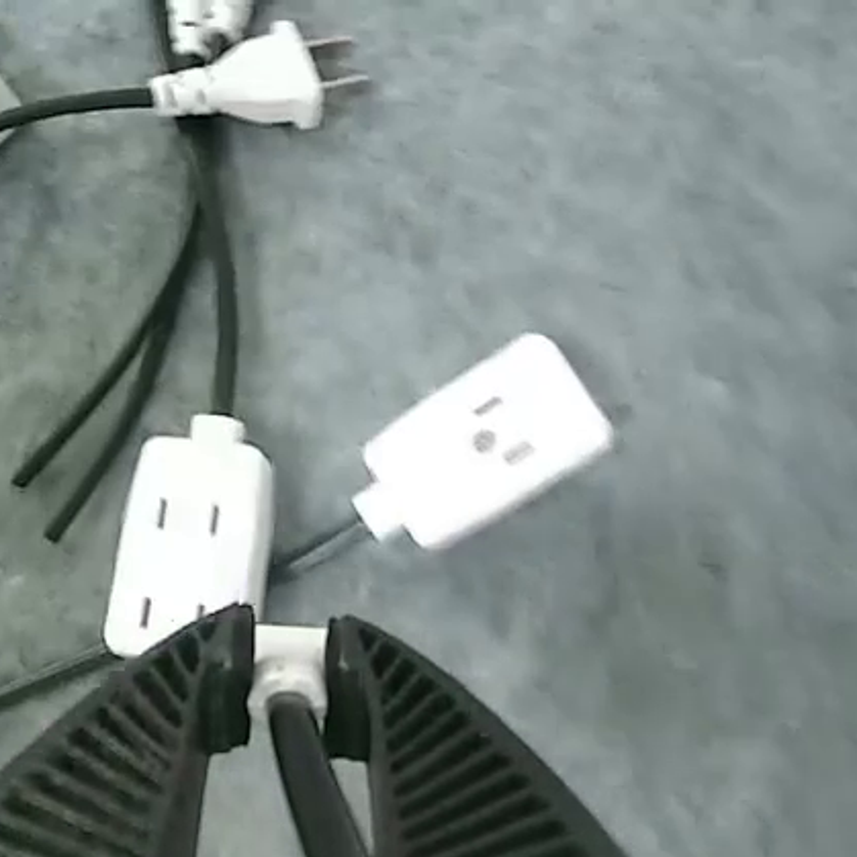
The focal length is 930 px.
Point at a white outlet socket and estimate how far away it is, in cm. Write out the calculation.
Location: (191, 538)
Edges: (122, 527), (269, 552)
Span in pixels = sqrt((269 - 122)^2 + (552 - 527)^2) = 149 px
True span ≈ 3.3 cm
Depth = focal length * true span / span in pixels = 930 * 3.3 / 149 = 20.6 cm
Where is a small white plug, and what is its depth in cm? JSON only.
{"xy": [277, 665], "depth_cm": 12.7}
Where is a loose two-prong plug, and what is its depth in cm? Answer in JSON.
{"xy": [268, 82], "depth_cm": 23.2}
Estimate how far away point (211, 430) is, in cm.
21.5
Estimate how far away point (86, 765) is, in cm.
9.6
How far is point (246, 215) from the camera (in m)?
0.243
